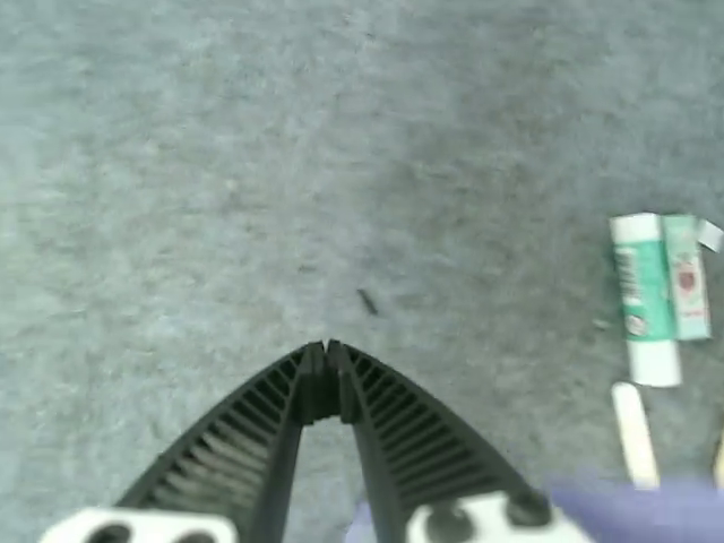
Estimate the real-world distance between the spot at pixel <110, 473> and the spot at pixel <231, 139>. Reply in plain English.
The actual distance between the spot at pixel <110, 473> and the spot at pixel <231, 139> is close to 14.9 centimetres.
dist the spot at pixel <29, 368> to the spot at pixel <26, 111>? Reply in plain English.
distance from the spot at pixel <29, 368> to the spot at pixel <26, 111> is roughly 10.1 centimetres
what is distance of the spot at pixel <231, 139> to the camera
Reply in plain English.
The camera is separated from the spot at pixel <231, 139> by 20.5 centimetres.
What's the z-distance of the spot at pixel <362, 134> from the camera? Reply in plain English.
From the lens, the spot at pixel <362, 134> is about 20.7 centimetres away.
Tell me the distance from the viewpoint to the spot at pixel <29, 368>. Reply in plain English.
The camera sees the spot at pixel <29, 368> at a depth of 20.8 centimetres.
how far between the spot at pixel <120, 115> and the spot at pixel <362, 134>
Reply in plain English.
The spot at pixel <120, 115> and the spot at pixel <362, 134> sit about 9.5 centimetres from each other.
